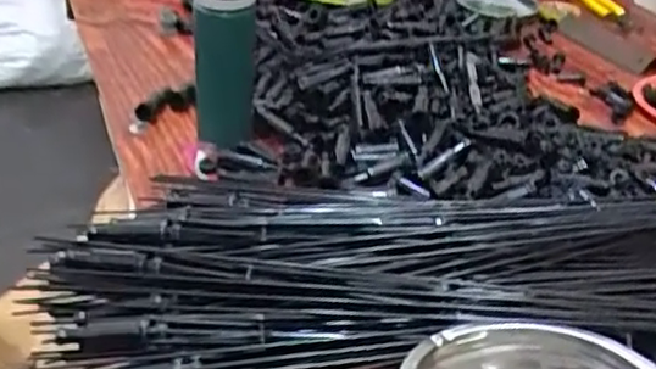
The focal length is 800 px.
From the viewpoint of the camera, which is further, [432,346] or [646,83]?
[646,83]

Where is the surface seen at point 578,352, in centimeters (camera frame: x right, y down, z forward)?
(17.7, 11.9, 56.0)

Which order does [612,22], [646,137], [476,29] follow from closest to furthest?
[646,137]
[476,29]
[612,22]

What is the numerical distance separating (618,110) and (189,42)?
1.953ft

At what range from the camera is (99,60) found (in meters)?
1.107

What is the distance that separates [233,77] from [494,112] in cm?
29.3

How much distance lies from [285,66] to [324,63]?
53mm

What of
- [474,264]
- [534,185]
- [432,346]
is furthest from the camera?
[534,185]

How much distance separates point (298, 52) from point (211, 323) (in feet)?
1.736

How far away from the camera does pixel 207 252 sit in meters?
0.627

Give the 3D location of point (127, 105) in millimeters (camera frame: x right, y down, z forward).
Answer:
(-235, -93, 950)

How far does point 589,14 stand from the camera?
4.498 feet

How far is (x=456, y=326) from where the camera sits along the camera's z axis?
0.580m

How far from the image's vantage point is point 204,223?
676 mm

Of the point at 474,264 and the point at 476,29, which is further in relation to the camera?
the point at 476,29

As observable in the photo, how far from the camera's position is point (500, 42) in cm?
117.8

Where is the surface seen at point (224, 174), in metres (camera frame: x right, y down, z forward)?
(-0.105, -0.010, 0.823)

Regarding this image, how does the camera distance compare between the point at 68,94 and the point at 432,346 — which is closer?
the point at 432,346

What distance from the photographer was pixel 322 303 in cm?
60.1

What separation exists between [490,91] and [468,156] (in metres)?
0.160

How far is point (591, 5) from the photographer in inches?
55.04

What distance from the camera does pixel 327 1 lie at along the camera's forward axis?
1207 mm

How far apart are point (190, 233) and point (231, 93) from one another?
0.907 feet
